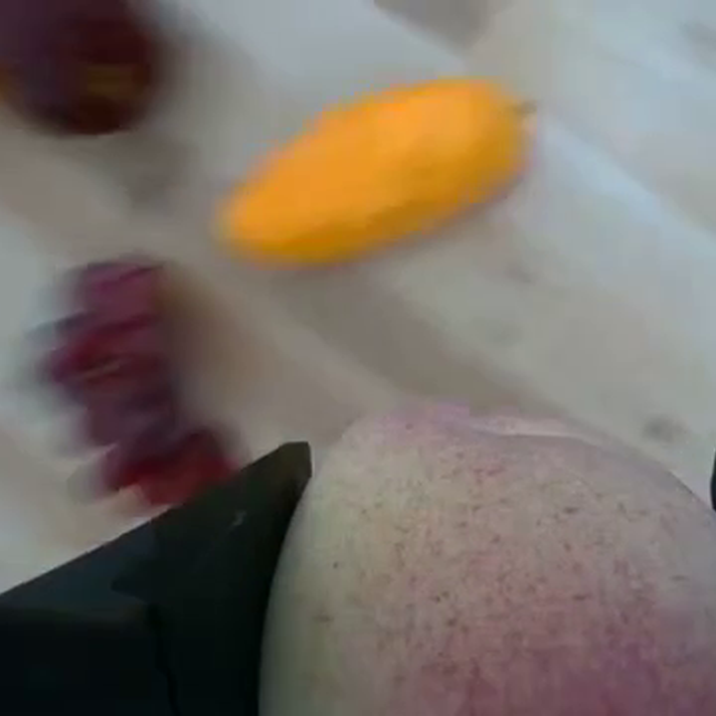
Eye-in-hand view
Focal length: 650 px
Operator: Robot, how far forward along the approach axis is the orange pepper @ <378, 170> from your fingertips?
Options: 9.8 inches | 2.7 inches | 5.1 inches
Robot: 5.1 inches
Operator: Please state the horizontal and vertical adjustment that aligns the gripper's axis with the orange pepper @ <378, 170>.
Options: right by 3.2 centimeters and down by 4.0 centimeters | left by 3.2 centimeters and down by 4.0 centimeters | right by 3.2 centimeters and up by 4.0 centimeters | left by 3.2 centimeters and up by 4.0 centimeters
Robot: left by 3.2 centimeters and up by 4.0 centimeters
